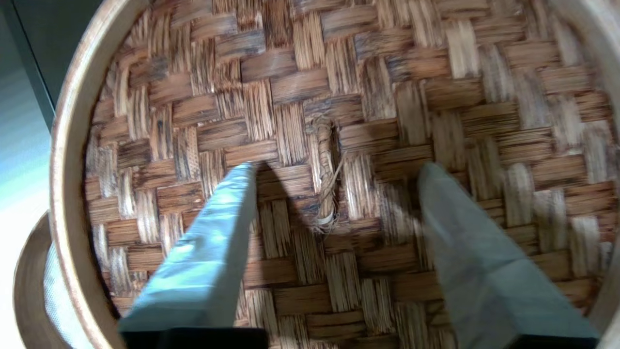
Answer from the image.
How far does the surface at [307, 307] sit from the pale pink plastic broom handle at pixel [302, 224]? This photo doesn't show any pale pink plastic broom handle.
Checking: how far is the surface at [433, 141] from my camera right now? 5.3 inches.
From where this photo was taken, how far away is the surface at [316, 262]? 5.5 inches.
What distance separates the thin loop handle from the camera? 5.4 inches.
